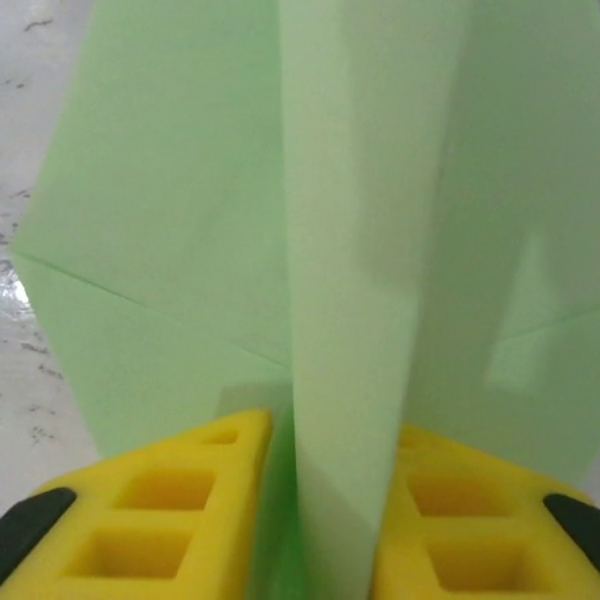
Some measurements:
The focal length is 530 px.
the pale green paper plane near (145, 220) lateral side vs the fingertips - Left.
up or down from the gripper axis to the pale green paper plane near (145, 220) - Up.
